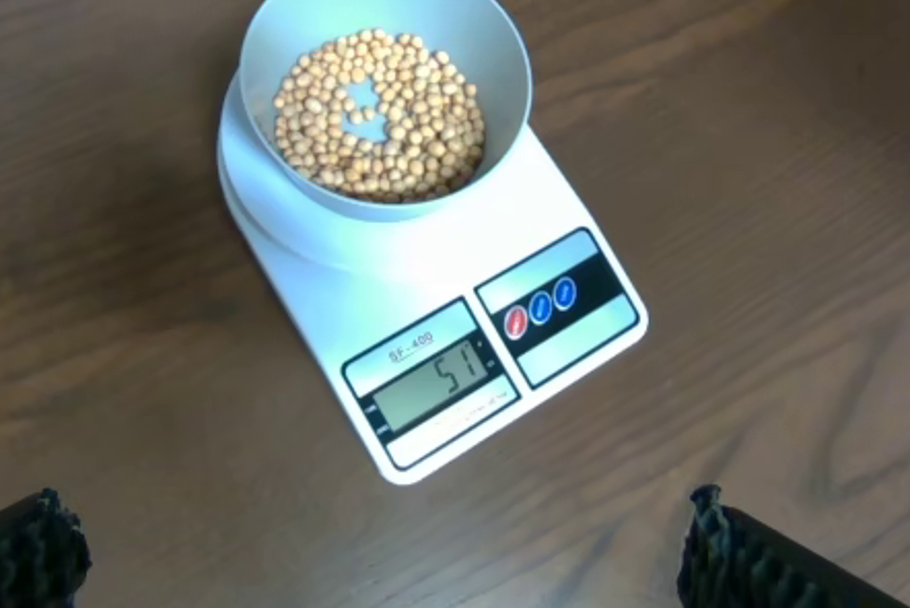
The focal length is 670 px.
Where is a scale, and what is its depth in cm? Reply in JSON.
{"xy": [433, 287], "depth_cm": 31.2}
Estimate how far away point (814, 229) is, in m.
0.366
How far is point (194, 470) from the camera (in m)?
0.301
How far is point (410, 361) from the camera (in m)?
0.304
